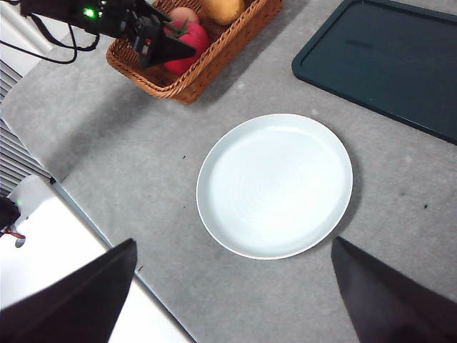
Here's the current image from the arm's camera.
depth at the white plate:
39.0 centimeters
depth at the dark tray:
42.0 centimeters
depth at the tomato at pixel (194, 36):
47.5 centimeters
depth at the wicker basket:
44.6 centimeters
